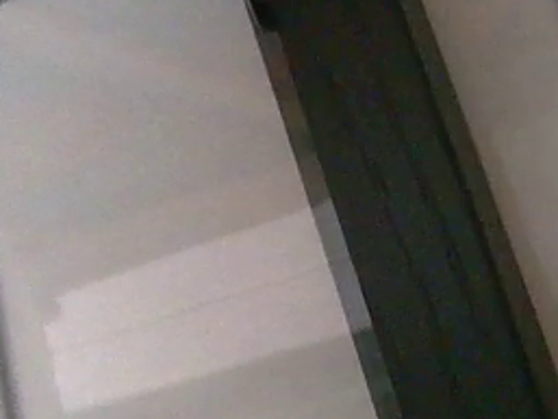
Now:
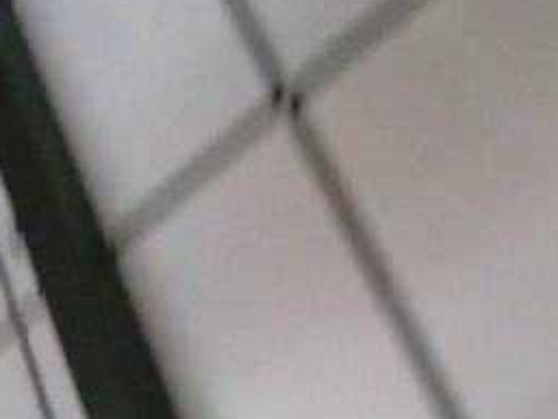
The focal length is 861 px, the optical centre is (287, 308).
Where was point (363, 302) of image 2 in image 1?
out of view
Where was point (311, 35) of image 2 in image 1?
out of view
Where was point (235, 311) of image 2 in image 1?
out of view
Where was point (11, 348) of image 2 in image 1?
out of view
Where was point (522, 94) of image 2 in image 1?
out of view
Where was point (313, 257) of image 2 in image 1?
out of view
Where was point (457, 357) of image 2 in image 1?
out of view
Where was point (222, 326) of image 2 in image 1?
out of view
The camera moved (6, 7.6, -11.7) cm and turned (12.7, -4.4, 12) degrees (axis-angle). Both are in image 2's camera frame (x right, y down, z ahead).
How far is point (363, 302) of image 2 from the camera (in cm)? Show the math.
Match in image 1: out of view, so can't triangulate
Depth by eye: about 18.2 cm
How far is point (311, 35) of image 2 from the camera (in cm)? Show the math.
Match in image 1: out of view, so can't triangulate
Depth by eye: about 19.8 cm
